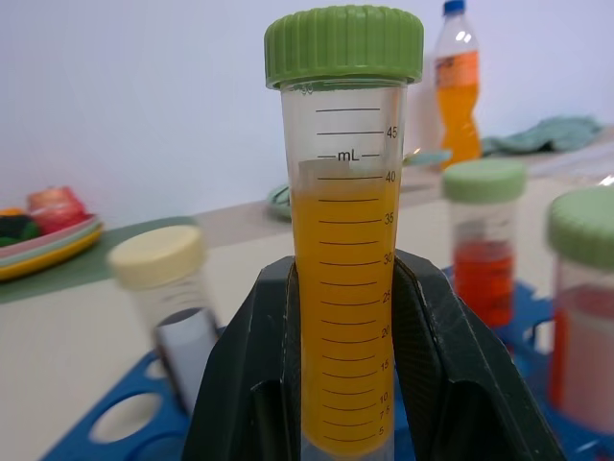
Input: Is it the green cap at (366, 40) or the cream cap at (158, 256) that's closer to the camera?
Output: That's the green cap.
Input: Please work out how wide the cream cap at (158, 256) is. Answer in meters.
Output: Around 0.033 m across.
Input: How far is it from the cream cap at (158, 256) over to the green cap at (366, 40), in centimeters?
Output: approx 10.1 cm
